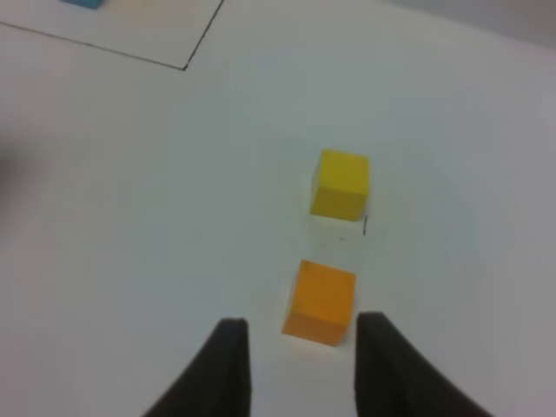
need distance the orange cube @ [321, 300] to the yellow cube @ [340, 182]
Approximately 105 mm.
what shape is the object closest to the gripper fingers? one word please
cube
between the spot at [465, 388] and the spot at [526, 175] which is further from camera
The spot at [526, 175].
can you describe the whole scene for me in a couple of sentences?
two blocks, one yellow and one orange, sit on a pale grey-white surface, with the yellow one further from the gripper. two dark gripper fingers poke in at the bottom edge, and at the top left there's an area marked off by dark lines with a bit of something blue in it.
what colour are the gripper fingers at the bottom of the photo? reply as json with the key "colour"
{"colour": "black"}
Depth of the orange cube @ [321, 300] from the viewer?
Approximately 355 mm.
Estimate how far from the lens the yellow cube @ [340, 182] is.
Approximately 418 mm.
